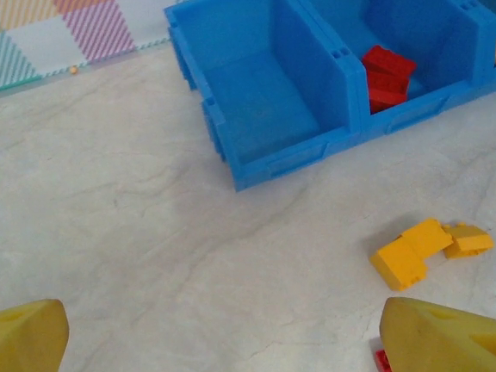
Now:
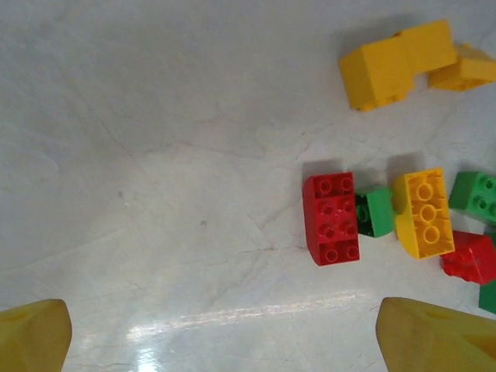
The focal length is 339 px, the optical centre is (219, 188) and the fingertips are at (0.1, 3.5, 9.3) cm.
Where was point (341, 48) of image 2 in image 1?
[368, 249]
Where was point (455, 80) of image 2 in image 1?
[462, 252]
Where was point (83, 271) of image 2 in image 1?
out of view
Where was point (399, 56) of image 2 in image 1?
[406, 250]
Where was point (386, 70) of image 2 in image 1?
[401, 262]
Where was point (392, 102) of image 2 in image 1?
[417, 281]
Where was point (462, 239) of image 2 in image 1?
out of view
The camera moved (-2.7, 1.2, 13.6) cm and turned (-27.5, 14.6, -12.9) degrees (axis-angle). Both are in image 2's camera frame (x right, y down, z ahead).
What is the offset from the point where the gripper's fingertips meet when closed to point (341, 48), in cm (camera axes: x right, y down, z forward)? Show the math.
Match in image 1: (368, 249)
Lens distortion: small
Without the rotation = (368, 249) rotated by (27.5, -14.6, 12.9) degrees = (276, 106)
Disparity in x = 276 - 341 = -65 px
Pixels from centre = 276 - 219 = 57 px
Depth = (focal length * move right - pixels from centre * move ahead) / disparity = (339 * (-2.7) - 57 * 13.6) / (-65) = (-915.3 - 775.2) / (-65) = -1690.5 / (-65) = 26.0 cm
Right of the camera: about 9.4 cm
Down from the camera: about -10.9 cm
Offset = (right, down, depth) - fingertips = (9.4, -10.9, 26.0) - (0.1, 3.5, 9.3) = (9.3, -14.4, 16.7) cm
Between the fingers? no
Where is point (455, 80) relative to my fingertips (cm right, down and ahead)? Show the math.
Match in image 1: (462, 252)
Lens distortion: small
Without the rotation = (462, 252) rotated by (27.5, -14.6, 12.9) degrees = (348, 127)
Disparity in x = 348 - 455 = -107 px
Pixels from centre = 348 - 219 = 129 px
Depth = (focal length * move right - pixels from centre * move ahead) / disparity = (339 * (-2.7) - 129 * 13.6) / (-107) = (-915.3 - 1754.4) / (-107) = -2669.7 / (-107) = 25.0 cm
Right of the camera: about 17.6 cm
Down from the camera: about -8.1 cm
Offset = (right, down, depth) - fingertips = (17.6, -8.1, 25.0) - (0.1, 3.5, 9.3) = (17.5, -11.6, 15.7) cm
Between the fingers? no
